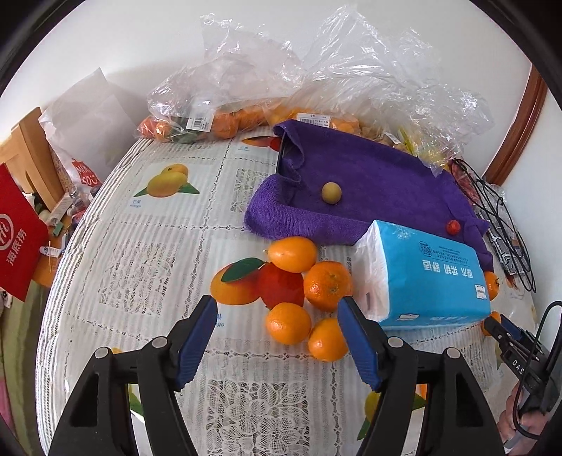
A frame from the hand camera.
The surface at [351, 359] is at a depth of 15.6 centimeters.
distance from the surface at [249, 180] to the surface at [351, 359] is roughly 22.6 centimeters
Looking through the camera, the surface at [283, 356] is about 15.3 centimeters away.
